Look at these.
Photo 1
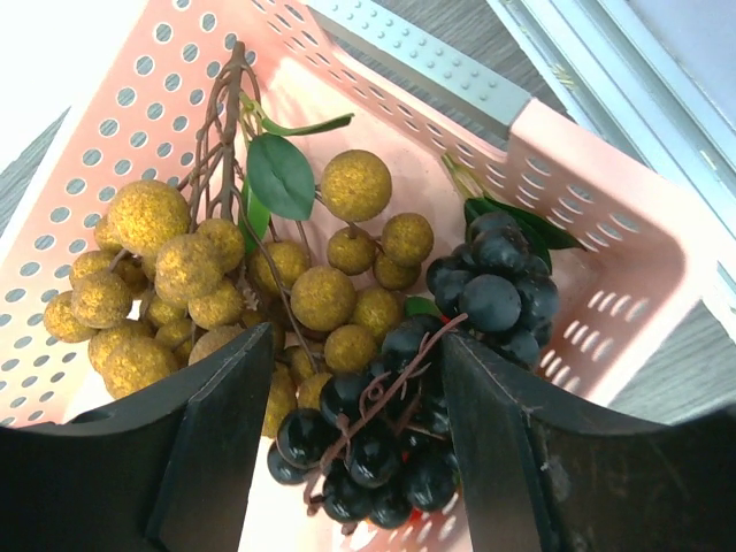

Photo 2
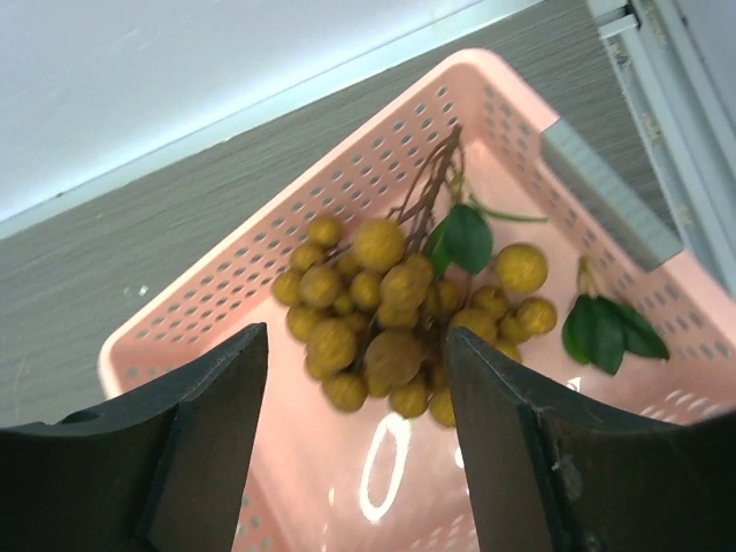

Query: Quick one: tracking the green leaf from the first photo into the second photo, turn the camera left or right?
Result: right
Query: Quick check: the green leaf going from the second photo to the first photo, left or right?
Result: left
